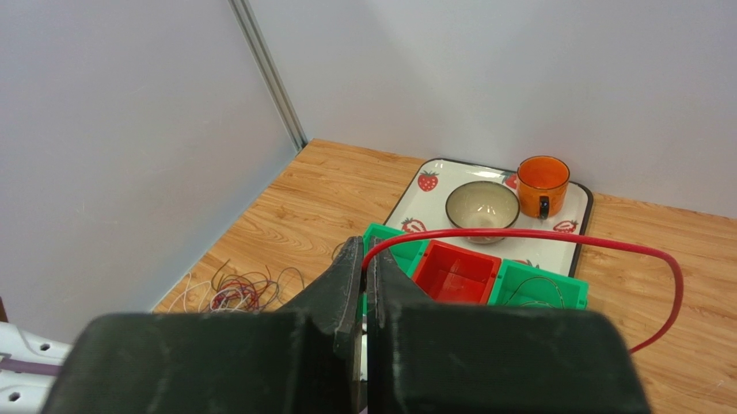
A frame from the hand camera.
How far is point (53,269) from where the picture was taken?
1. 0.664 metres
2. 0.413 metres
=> 1.
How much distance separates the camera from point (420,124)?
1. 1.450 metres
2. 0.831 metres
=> 2.
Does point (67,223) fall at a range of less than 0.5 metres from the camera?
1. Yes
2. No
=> 2.
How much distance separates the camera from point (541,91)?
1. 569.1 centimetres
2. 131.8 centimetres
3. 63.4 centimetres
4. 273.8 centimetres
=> 3.
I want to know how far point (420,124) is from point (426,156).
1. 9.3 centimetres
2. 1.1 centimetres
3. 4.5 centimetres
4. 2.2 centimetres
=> 1.
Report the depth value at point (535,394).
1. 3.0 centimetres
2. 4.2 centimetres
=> 1.
